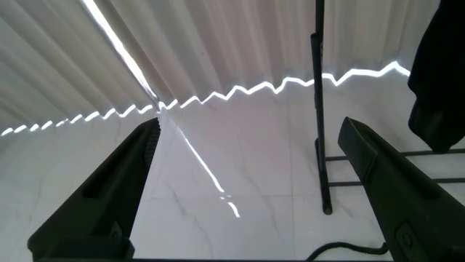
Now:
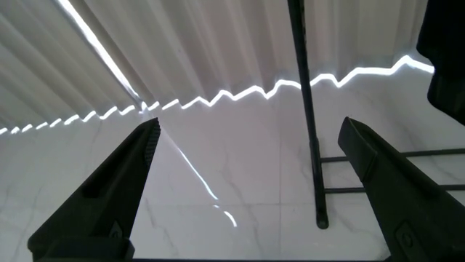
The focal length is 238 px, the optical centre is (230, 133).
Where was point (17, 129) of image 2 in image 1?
[36, 126]
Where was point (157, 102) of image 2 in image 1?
[175, 101]
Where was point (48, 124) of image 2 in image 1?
[69, 120]
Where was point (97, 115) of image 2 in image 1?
[117, 113]
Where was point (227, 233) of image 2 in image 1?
[249, 219]
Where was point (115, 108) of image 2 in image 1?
[134, 106]
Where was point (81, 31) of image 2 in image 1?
[110, 40]
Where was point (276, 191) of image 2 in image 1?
[288, 185]
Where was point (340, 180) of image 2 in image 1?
[341, 175]
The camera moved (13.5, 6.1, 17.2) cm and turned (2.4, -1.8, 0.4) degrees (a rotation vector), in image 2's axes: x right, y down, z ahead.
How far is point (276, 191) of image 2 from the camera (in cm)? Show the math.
In image 1: (288, 185)
Lens distortion: small
With the camera's turn undone = (288, 185) rotated by (-2.4, 1.8, -0.4) degrees = (297, 196)
Disparity in x = 297 - 276 = 21 px
Pixels from centre = 297 - 230 = 67 px
Depth = (focal length * move right - pixels from centre * move ahead) / disparity = (238 * 13.5 - 67 * 17.2) / 21 = (3213 - 1152.4) / 21 = 2060.6 / 21 = 98.1 cm
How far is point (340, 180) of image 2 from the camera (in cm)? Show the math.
In image 1: (341, 175)
Lens distortion: small
With the camera's turn undone = (341, 175) rotated by (-2.4, 1.8, -0.4) degrees = (352, 185)
Disparity in x = 352 - 340 = 12 px
Pixels from centre = 352 - 230 = 122 px
Depth = (focal length * move right - pixels from centre * move ahead) / disparity = (238 * 13.5 - 122 * 17.2) / 12 = (3213 - 2098.4) / 12 = 1114.6 / 12 = 92.9 cm
